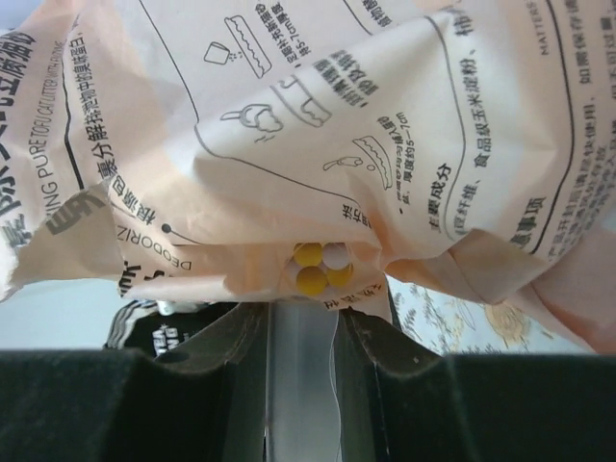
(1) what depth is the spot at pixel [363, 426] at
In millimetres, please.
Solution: ~67 millimetres
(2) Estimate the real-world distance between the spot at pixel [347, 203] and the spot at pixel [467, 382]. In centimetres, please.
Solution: ~7.6 centimetres
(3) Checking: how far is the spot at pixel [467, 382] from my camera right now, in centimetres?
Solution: ~3.3 centimetres
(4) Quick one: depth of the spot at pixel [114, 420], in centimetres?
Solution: ~3.2 centimetres
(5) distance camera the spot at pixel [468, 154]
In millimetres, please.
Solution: ~88 millimetres
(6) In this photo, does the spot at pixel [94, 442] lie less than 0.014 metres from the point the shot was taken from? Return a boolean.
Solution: false
